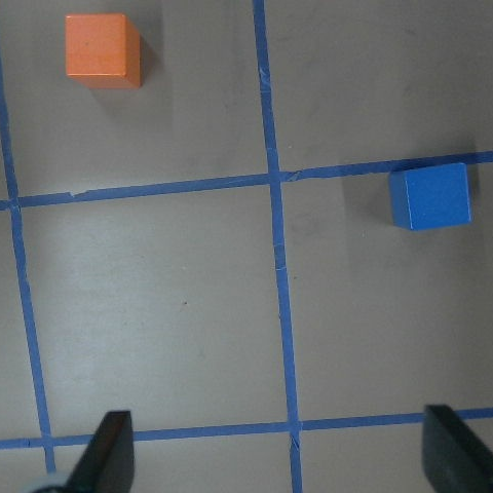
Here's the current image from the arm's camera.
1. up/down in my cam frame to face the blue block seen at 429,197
up
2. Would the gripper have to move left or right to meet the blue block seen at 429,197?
right
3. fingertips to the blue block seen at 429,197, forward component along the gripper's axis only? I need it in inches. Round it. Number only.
9
